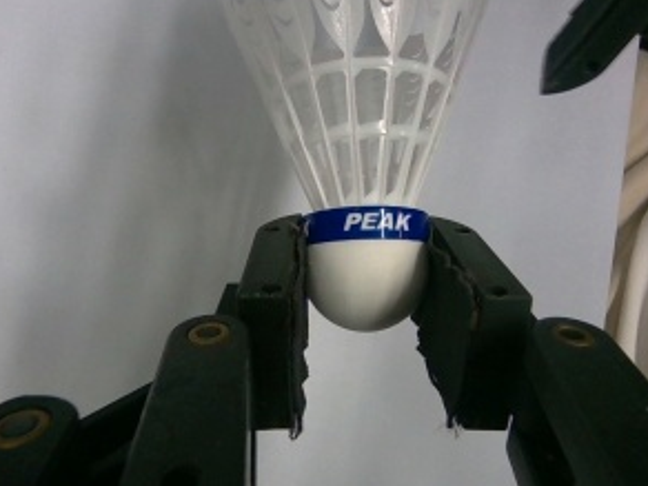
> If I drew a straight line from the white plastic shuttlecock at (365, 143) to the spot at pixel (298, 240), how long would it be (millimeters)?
24 millimeters
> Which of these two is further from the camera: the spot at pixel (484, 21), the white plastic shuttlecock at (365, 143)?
The spot at pixel (484, 21)
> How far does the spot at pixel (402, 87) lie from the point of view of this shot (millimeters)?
89 millimeters
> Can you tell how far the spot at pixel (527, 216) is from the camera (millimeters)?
214 millimeters
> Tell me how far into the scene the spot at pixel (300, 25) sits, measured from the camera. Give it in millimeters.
86 millimeters
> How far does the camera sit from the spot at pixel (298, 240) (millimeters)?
98 millimeters
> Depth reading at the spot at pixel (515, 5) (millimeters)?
223 millimeters
